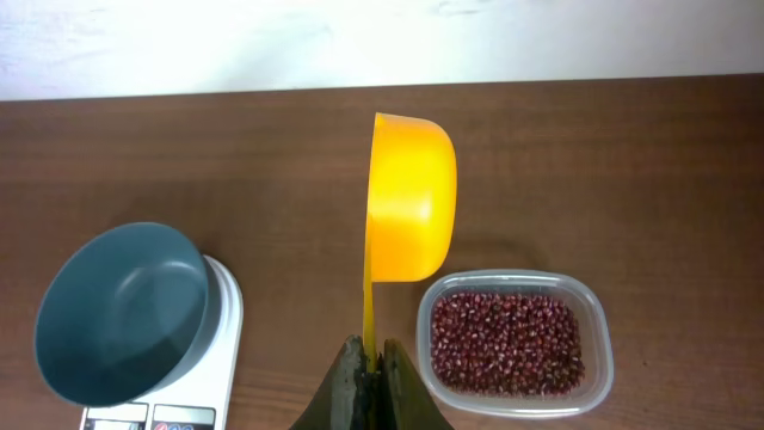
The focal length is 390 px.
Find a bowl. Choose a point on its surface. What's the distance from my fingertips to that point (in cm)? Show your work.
Where the fingertips would meet: pixel (377, 357), depth ≈ 9.5 cm
Bowl: pixel (555, 286), depth ≈ 35.0 cm
Forward = object depth − fingertip depth = 35.0 − 9.5 = 25.5 cm
Right of the fingertips ≈ 16.1 cm
Down from the fingertips ≈ 3.0 cm
Straight-line distance = √(forward² + right² + down²) = √(25.5² + 16.1² + 3.0²) = 30.3 cm
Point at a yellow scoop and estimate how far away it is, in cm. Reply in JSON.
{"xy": [412, 173], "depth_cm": 11.4}
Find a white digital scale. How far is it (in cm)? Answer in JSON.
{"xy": [186, 406], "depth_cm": 39.0}
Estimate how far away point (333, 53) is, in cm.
50.7
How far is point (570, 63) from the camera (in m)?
0.502
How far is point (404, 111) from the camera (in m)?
0.536
